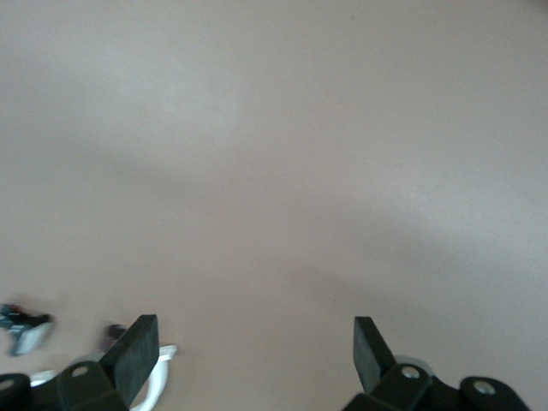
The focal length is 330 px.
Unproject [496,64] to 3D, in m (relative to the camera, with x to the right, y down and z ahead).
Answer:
(0.250, -0.165, 0.375)

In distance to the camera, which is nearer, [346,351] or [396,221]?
[396,221]

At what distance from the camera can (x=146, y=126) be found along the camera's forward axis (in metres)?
0.394

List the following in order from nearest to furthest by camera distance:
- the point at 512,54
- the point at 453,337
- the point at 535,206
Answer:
the point at 512,54 < the point at 535,206 < the point at 453,337

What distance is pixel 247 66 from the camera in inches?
14.98

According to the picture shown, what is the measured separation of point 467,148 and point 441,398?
36.4cm

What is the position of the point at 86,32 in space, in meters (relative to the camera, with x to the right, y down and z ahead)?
(-0.218, -0.203, 0.378)

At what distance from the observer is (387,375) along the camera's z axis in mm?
105

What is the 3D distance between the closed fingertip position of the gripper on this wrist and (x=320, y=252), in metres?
0.258

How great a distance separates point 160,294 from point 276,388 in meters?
0.201

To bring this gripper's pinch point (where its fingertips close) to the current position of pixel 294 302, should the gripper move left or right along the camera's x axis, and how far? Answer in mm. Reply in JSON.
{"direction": "right", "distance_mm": 34}

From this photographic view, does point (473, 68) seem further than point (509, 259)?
No

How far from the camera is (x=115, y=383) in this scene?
0.373ft

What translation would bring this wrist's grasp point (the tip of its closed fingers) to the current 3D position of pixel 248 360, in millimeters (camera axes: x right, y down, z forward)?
(-27, 138, 275)

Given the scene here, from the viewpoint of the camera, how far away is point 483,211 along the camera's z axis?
1.317ft

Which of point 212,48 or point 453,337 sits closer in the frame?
point 212,48

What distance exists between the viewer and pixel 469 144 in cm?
38.9

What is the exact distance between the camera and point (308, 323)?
0.429 m

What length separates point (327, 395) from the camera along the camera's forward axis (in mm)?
445

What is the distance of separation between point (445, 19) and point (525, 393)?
0.484 meters

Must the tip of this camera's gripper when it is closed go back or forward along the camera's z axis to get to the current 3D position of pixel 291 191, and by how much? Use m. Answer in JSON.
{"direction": "forward", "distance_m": 0.238}

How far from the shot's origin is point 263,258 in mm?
416

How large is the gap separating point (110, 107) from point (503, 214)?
492 millimetres

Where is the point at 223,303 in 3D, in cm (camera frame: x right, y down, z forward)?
(-6.9, 12.1, 42.7)

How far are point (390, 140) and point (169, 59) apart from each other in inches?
10.83

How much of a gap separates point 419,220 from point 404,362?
327 mm

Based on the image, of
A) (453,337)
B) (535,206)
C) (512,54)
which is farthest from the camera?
(453,337)
